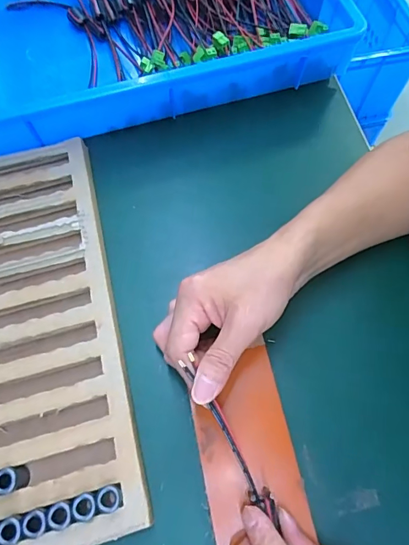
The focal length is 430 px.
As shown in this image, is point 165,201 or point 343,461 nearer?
point 343,461

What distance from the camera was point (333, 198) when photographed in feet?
1.20

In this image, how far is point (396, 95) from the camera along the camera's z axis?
101.5cm

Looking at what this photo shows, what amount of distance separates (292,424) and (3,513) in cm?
22.6

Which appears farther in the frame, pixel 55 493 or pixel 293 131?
pixel 293 131

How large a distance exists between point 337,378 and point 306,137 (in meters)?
0.26

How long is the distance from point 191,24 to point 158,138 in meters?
0.15

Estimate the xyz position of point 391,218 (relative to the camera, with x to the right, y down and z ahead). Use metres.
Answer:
(0.166, -0.050, 0.381)

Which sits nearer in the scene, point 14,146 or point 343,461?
point 343,461

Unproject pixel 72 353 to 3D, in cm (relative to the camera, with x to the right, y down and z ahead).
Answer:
(-11.0, 6.7, 36.6)

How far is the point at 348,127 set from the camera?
48.0 centimetres

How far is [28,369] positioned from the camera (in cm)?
36.2

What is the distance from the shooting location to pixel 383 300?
15.54 inches

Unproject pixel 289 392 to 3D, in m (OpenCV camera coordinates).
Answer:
(0.071, 0.100, 0.373)

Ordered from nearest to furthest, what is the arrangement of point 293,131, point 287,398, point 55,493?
point 55,493 → point 287,398 → point 293,131

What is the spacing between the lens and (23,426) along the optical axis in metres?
0.36

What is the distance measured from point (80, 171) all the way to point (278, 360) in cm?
26.6

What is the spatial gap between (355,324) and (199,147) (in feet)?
0.80

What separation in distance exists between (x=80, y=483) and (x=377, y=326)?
0.27 metres

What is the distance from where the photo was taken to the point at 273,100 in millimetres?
487

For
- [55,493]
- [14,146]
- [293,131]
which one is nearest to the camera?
[55,493]

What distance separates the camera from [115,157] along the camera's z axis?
457 millimetres

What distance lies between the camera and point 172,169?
0.45m
